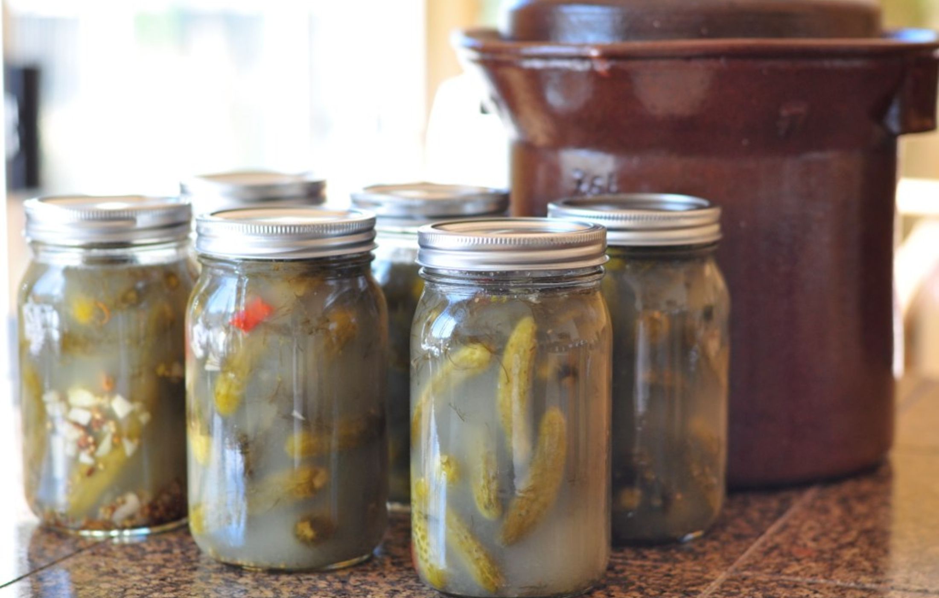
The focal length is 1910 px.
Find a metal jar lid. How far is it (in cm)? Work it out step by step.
Position in the image: (511, 244)
Opposite edges: (421, 244), (605, 244)
Apparent size = 605 - 421 = 184 px
True size ≈ 8.7 cm
Distance = focal length × true size / apparent size = 1910 × 8.7 / 184 = 90.3 cm
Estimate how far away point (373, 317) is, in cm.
96.6
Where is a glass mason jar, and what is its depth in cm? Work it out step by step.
Position in the image: (287, 390)
Opposite edges: (284, 207), (290, 568)
Apparent size = √((290 - 284)² + (568 - 207)²) = 361 px
True size ≈ 18.0 cm
Distance = focal length × true size / apparent size = 1910 × 18.0 / 361 = 95.2 cm
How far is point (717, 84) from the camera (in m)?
1.048
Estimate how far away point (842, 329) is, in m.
1.121
